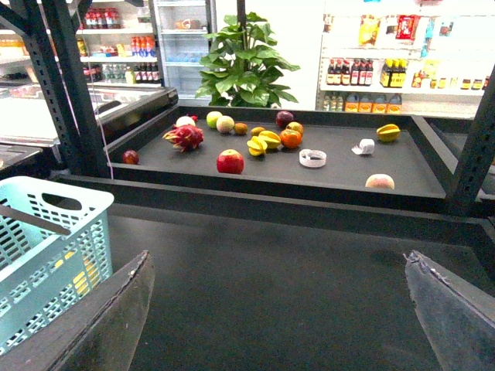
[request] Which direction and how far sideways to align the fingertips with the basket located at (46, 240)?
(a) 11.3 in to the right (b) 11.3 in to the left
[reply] b
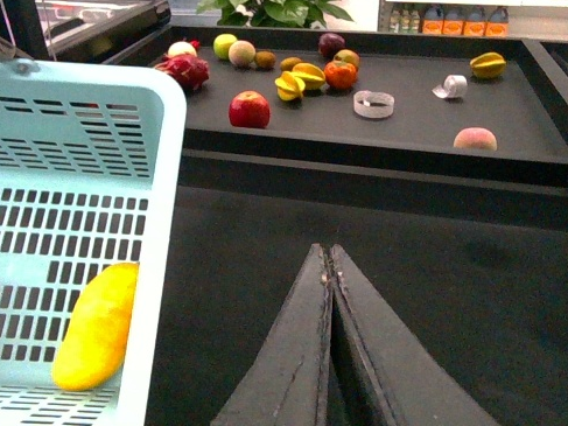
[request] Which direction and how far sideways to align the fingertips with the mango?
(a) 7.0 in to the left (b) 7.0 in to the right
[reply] a
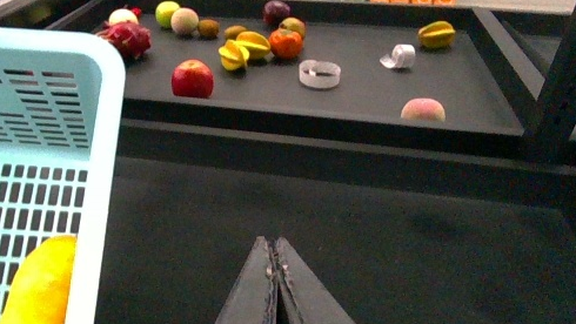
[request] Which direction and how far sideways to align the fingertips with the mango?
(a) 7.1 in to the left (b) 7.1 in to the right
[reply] a
